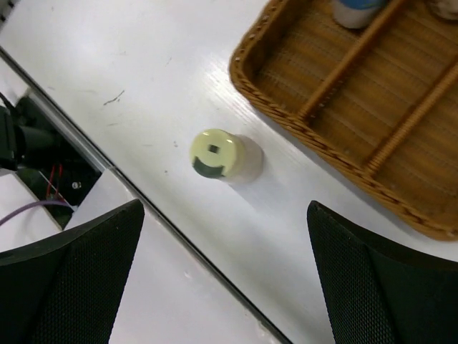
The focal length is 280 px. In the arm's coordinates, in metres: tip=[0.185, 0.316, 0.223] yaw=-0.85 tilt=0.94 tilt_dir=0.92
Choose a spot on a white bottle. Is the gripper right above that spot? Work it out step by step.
White bottle: at (352, 13)
Where the gripper would land: (276, 192)
Gap right in the image ≈ 0.086 m
Gap up in the image ≈ 0.191 m
Image right, in the arm's axes = (cos(yaw), sin(yaw)) = (cos(-0.85), sin(-0.85)) = (0.660, -0.751)
Image up, in the arm's axes = (-sin(yaw), cos(yaw)) = (0.751, 0.660)
Move = gap right · image right + gap up · image up = 0.086 · (0.660, -0.751) + 0.191 · (0.751, 0.660) = (0.200, 0.061) m
Target = tip + move = (0.185, 0.316) + (0.200, 0.061) = (0.385, 0.377) m
Distance to move = √(0.200² + 0.061²) = 0.209 m
Lined up (within 0.02 m)? 0.209 ≥ 0.02, so no
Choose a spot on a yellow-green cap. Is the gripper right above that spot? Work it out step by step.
Yellow-green cap: at (217, 150)
Where the gripper would land: (276, 192)
Gap right in the image ≈ -0.042 m
Gap up in the image ≈ 0.041 m
Image right, in the arm's axes = (cos(yaw), sin(yaw)) = (cos(-0.85), sin(-0.85)) = (0.660, -0.751)
Image up, in the arm's axes = (-sin(yaw), cos(yaw)) = (0.751, 0.660)
Move = gap right · image right + gap up · image up = -0.042 · (0.660, -0.751) + 0.041 · (0.751, 0.660) = (0.003, 0.059) m
Target = tip + move = (0.185, 0.316) + (0.003, 0.059) = (0.188, 0.375) m
Distance to move = √(0.003² + 0.059²) = 0.059 m
Lined up (within 0.02 m)? 0.059 ≥ 0.02, so no
